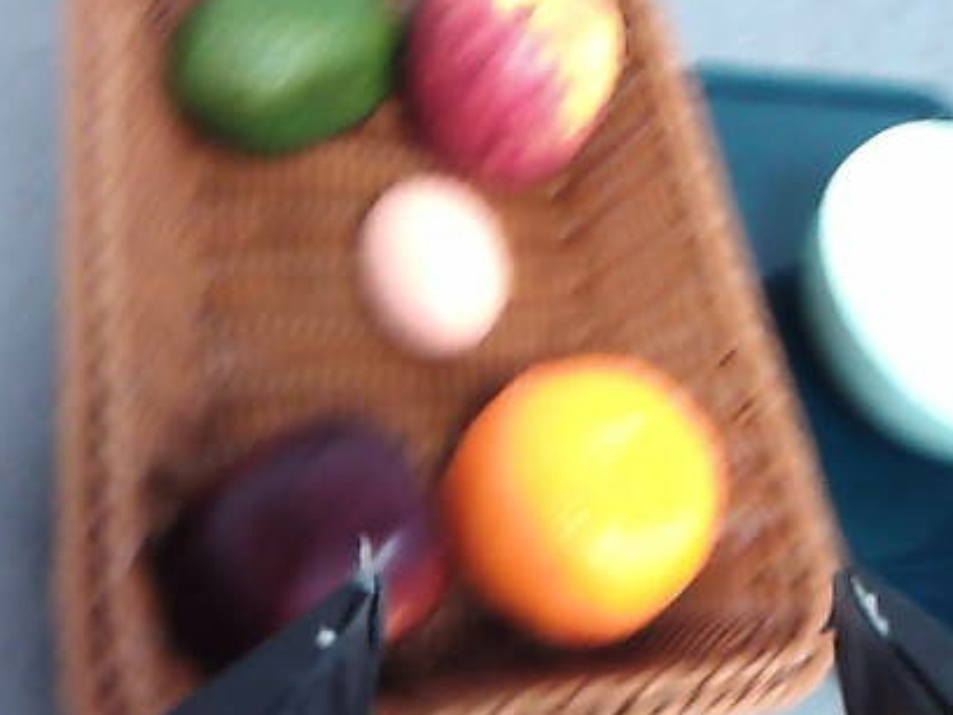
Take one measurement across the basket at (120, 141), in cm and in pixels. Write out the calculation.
Real size ≈ 19.8 cm
Opposite edges: (63, 311), (766, 324)
Apparent size = √((766 − 63)² + (324 − 311)²) = 703 px
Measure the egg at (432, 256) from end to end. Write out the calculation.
Real size ≈ 5.8 cm
Opposite edges: (413, 179), (457, 354)
Apparent size = √((457 − 413)² + (354 − 179)²) = 180 px
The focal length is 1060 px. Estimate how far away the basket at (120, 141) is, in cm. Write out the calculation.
Distance = focal length × real size / apparent size = 1060 × 19.8 / 703 = 29.9 cm
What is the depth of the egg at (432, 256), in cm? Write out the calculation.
Distance = focal length × real size / apparent size = 1060 × 5.8 / 180 = 34.2 cm
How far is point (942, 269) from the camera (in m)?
0.454
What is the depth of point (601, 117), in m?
0.396
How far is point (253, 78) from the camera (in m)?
0.325
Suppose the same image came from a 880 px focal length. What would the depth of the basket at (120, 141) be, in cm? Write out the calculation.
Distance = focal length × real size / apparent size = 880 × 19.8 / 703 = 24.8 cm
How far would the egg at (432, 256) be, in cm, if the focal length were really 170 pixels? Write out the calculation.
Distance = focal length × real size / apparent size = 170 × 5.8 / 180 = 5.5 cm
